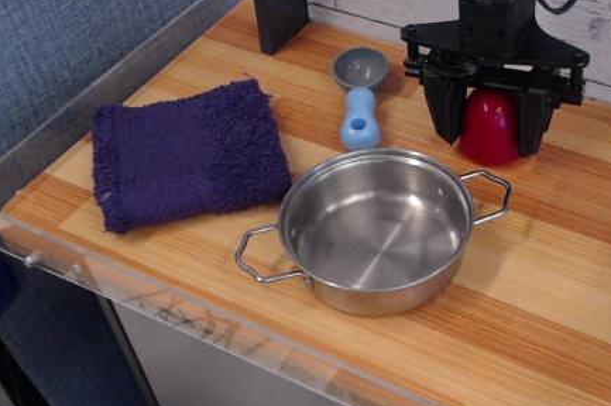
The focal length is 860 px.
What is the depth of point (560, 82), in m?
0.454
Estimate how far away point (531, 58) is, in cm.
44.1
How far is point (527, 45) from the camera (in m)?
0.449
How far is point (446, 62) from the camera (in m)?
0.469
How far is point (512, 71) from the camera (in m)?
0.463
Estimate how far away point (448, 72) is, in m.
0.466
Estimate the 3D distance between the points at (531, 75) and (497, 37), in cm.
3.7
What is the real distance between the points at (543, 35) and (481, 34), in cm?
3.9
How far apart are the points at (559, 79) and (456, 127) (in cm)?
7.3
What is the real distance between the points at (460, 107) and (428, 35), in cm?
5.5
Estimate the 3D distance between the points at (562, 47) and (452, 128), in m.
0.083
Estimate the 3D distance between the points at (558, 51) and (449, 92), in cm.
6.5
